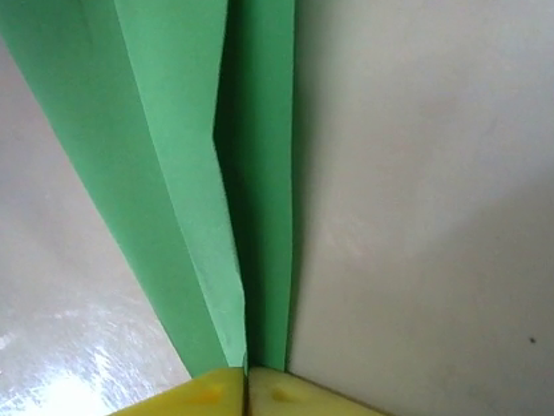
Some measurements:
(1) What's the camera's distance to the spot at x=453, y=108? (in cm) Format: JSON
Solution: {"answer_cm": 6}
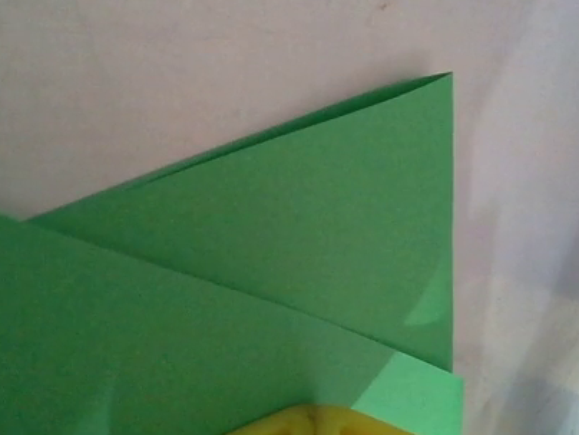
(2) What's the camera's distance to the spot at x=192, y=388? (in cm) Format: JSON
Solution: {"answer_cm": 8}
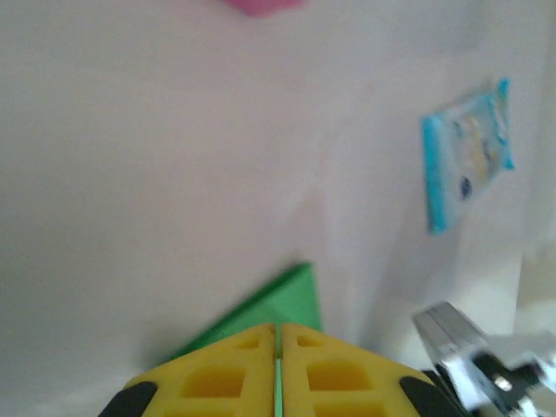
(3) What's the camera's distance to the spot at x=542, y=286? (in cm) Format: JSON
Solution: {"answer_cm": 64}
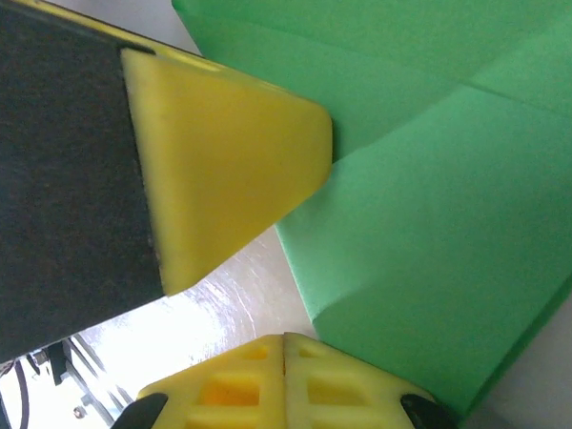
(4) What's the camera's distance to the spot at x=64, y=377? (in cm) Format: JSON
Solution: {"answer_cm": 29}
